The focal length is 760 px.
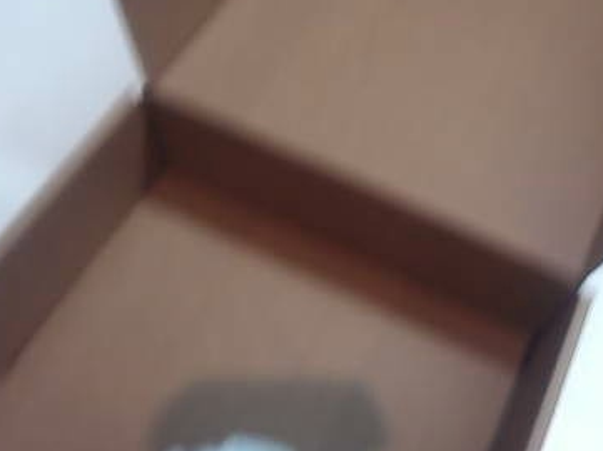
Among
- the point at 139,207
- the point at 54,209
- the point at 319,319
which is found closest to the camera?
the point at 54,209

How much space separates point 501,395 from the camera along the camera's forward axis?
0.318 meters

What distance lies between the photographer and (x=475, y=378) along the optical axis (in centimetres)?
32.1

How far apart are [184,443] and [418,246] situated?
0.123m

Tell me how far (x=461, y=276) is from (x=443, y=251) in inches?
0.66

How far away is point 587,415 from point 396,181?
13.1cm

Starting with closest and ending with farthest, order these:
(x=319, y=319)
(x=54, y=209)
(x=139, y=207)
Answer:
(x=54, y=209) → (x=319, y=319) → (x=139, y=207)

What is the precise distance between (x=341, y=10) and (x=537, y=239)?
0.139m

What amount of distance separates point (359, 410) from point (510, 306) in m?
0.078

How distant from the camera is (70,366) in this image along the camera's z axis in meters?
0.327

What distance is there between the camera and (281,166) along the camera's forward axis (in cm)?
32.0

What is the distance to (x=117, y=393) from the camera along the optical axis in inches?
12.66

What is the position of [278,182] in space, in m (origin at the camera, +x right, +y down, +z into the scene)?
(-0.010, -0.018, 0.332)

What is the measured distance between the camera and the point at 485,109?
31.9cm

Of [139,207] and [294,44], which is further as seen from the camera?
[139,207]

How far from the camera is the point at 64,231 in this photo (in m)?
0.319

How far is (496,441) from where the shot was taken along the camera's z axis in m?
0.306

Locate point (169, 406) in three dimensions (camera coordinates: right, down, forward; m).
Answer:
(-0.053, 0.074, 0.318)

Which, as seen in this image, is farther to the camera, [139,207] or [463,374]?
[139,207]

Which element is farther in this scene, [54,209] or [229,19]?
[229,19]

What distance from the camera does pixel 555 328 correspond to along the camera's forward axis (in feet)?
0.958

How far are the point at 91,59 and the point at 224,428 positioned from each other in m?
0.206

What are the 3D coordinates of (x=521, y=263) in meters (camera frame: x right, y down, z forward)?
(0.086, 0.015, 0.289)
